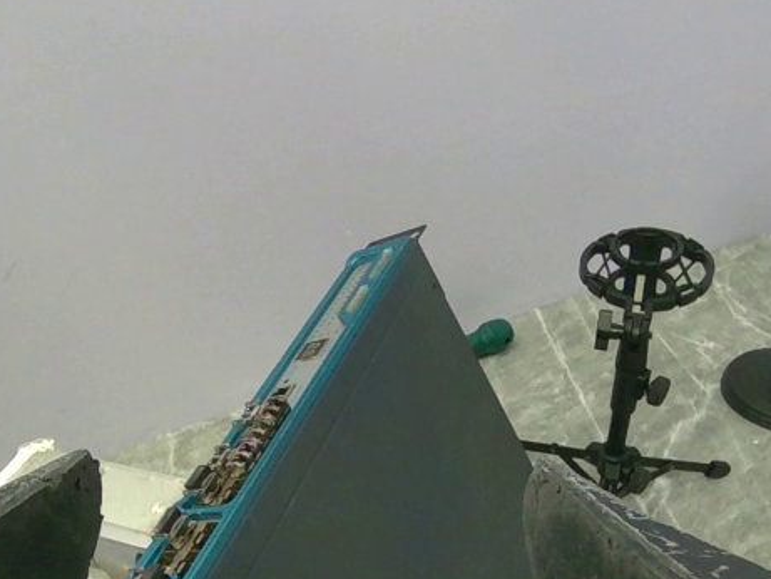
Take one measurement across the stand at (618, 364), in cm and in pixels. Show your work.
Physical size ≈ 20.7 cm
Opposite edges: (607, 236), (629, 493)
Size in pixels = √((629 - 607)² + (493 - 236)²) = 258 px
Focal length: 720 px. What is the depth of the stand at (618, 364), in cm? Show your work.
Depth = focal length × physical size / size in pixels = 720 × 20.7 / 258 = 57.8 cm
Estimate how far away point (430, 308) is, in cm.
42.1
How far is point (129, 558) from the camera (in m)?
0.310
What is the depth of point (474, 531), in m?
0.421
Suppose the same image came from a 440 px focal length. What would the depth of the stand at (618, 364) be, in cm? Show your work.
Depth = focal length × physical size / size in pixels = 440 × 20.7 / 258 = 35.3 cm
